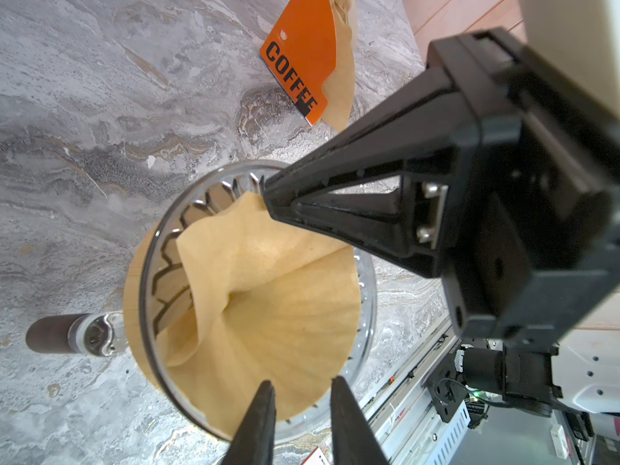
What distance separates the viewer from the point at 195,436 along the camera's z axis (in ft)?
0.77

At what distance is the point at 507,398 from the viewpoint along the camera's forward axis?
0.39 m

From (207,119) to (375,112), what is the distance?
0.838ft

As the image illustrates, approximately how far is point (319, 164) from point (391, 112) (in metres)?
0.03

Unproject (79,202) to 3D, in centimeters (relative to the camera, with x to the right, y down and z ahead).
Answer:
(-19.5, -2.3, 22.0)

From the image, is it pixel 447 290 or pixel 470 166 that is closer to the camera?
pixel 470 166

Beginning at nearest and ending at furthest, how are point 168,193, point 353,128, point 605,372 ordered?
point 353,128 < point 168,193 < point 605,372

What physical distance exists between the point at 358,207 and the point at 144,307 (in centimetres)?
9.3

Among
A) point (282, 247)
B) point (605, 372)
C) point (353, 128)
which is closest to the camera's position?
point (353, 128)

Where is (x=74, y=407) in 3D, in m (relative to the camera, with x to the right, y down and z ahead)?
(-0.179, 0.125, 0.193)

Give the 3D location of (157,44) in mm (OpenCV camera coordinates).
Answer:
(-163, -187, 286)

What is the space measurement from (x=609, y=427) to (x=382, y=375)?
90.2 cm

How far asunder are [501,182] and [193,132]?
29.1 cm

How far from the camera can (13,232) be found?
0.637ft

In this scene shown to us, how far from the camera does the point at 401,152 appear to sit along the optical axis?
3.28 inches

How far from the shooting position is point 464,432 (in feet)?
1.46

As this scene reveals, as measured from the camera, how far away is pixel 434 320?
46.7cm

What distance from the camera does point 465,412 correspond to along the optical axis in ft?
1.50

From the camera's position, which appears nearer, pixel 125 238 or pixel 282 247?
pixel 282 247

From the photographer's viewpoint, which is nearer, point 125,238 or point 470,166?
point 470,166

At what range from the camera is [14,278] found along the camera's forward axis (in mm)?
189

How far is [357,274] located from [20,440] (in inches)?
10.08

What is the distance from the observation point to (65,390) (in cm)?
19.2
